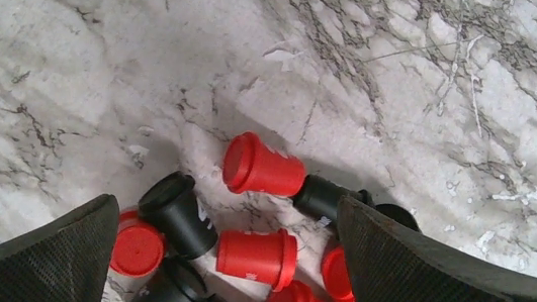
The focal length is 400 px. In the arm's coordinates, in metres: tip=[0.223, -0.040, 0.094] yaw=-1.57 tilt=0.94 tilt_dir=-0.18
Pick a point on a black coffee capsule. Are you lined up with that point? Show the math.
Black coffee capsule: at (171, 207)
Spot straight below the gripper: (190, 194)
Offset right in the picture ≈ -0.010 m
Offset up in the picture ≈ -0.007 m
Picture right, in the arm's axes = (cos(yaw), sin(yaw)) = (cos(-1.57), sin(-1.57)) = (0.001, -1.000)
Picture up, in the arm's axes = (-sin(yaw), cos(yaw)) = (1.000, 0.001)
Move = offset right × picture right + offset up × picture up = -0.010 × (0.001, -1.000) + (-0.007) × (1.000, 0.001) = (-0.007, 0.010) m
New position = tip + move = (0.223, -0.040) + (-0.007, 0.010) = (0.216, -0.030) m
Distance to move = √((-0.007)² + 0.010²) = 0.012 m
Lined up (within 0.02 m)? 0.012 < 0.02, so yes
